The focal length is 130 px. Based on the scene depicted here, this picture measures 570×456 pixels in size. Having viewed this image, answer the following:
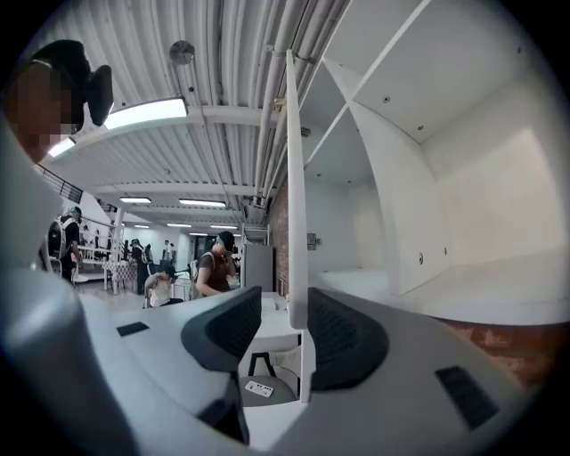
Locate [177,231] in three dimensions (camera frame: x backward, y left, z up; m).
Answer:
(-3.978, 3.733, -0.180)

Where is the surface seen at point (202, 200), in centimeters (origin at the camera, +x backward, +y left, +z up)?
(-310.5, 209.9, 64.1)

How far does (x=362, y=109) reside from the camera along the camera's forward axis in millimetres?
162

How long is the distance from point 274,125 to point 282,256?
1723 mm

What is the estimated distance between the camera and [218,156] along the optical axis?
6.888 feet

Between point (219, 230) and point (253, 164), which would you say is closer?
point (253, 164)

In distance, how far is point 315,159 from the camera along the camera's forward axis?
0.345 m

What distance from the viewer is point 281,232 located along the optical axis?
2155 mm

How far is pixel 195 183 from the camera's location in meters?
2.946

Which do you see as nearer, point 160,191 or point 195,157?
point 195,157

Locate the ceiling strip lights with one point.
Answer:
(147,111)

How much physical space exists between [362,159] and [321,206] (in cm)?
18.7

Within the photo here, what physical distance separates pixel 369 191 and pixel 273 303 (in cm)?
147.7

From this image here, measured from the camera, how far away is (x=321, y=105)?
0.424 meters

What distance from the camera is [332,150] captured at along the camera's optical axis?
0.307m

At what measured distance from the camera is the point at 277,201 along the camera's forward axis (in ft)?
8.990

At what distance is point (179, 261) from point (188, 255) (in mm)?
395
